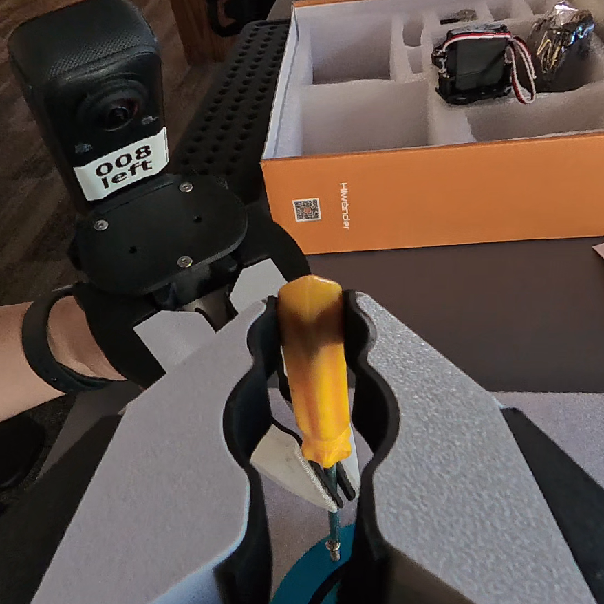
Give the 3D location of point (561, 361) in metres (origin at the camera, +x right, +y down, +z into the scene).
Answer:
(0.163, 0.040, 0.339)

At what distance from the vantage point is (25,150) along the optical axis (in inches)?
94.93

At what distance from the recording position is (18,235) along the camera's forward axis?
1.928 m

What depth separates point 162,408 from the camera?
96 millimetres

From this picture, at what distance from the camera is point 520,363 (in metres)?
0.343

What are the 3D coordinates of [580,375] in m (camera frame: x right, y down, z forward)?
(0.170, 0.047, 0.329)

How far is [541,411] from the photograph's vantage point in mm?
312

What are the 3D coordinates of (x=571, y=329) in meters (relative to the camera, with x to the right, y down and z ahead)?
(0.177, 0.021, 0.357)

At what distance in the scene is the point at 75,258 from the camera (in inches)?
9.47

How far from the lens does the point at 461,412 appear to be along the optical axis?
0.304ft

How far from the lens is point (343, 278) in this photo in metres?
0.427

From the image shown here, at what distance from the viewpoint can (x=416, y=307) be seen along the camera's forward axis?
0.392 metres
